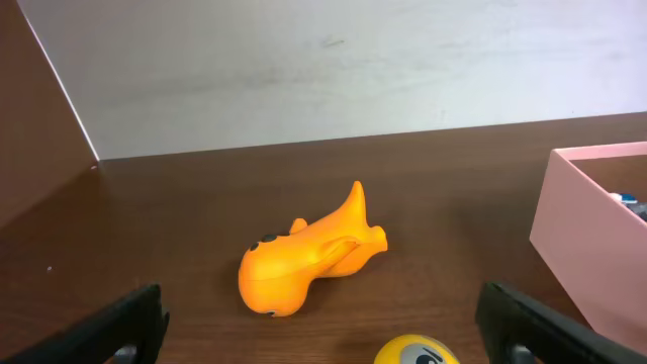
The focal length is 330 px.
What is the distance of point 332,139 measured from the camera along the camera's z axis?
2.044ft

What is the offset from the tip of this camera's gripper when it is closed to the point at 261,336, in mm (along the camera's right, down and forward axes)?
(-53, 97, 184)

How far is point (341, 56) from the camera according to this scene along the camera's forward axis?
546 millimetres

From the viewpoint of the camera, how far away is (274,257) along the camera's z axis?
270mm

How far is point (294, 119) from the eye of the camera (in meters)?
0.607

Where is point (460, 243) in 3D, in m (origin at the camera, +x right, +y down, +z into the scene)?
(0.143, 0.064, 0.346)

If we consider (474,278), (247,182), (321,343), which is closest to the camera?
(321,343)

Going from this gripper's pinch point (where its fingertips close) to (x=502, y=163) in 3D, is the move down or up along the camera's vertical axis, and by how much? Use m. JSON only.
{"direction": "up", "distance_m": 0.062}

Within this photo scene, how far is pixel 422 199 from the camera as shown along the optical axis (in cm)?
42.1

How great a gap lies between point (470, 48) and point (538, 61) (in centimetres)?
11.5

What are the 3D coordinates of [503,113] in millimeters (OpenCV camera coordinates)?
(318, -123, 579)

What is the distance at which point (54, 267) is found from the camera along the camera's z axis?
39.4 cm

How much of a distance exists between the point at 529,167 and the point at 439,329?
0.306m

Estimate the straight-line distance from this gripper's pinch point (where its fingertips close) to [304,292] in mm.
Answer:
198

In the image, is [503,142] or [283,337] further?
[503,142]

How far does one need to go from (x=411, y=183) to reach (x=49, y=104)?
0.643m

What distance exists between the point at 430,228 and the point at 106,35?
1.996ft

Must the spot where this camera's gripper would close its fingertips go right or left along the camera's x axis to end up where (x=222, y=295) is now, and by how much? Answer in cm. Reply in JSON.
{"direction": "left", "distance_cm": 10.0}

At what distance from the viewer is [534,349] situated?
0.071 meters

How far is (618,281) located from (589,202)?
0.056 metres

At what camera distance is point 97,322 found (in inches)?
2.74

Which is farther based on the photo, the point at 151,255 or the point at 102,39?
the point at 102,39

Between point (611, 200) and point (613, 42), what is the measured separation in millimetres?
458

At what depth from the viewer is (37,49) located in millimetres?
568

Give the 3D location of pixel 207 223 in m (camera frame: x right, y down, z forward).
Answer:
(-0.154, 0.054, 0.432)

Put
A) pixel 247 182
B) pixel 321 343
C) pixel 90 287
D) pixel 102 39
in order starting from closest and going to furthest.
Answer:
pixel 321 343
pixel 90 287
pixel 247 182
pixel 102 39

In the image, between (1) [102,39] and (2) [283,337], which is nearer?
(2) [283,337]
